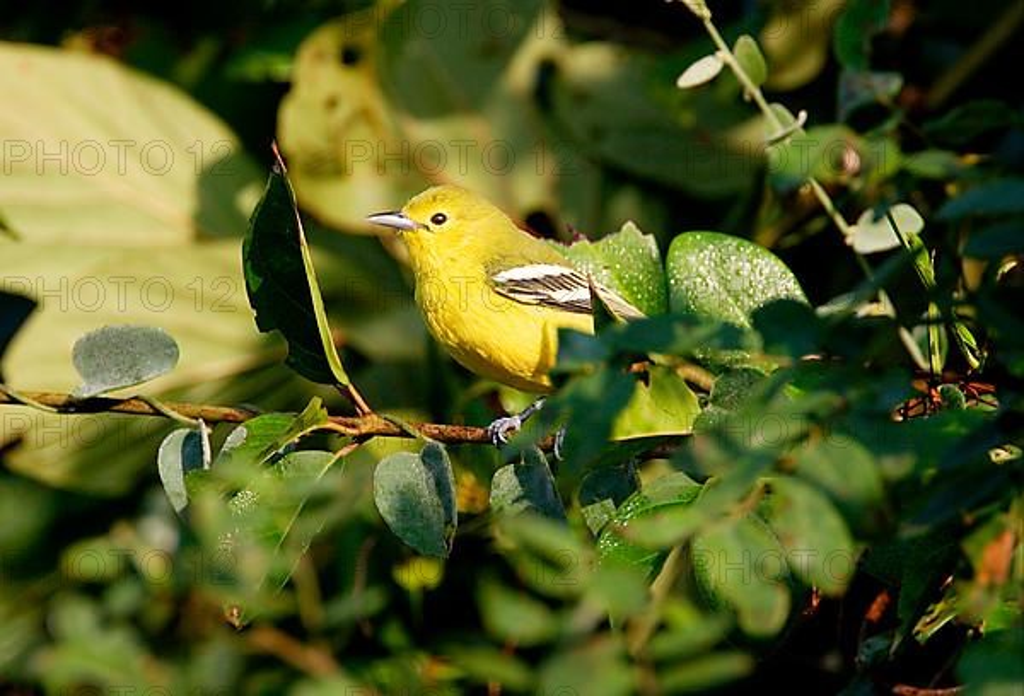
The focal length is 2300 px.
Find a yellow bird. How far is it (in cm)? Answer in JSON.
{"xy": [494, 289], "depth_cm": 69.0}
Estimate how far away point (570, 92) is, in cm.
77.1
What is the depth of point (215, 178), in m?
0.777
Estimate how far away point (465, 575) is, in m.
0.637
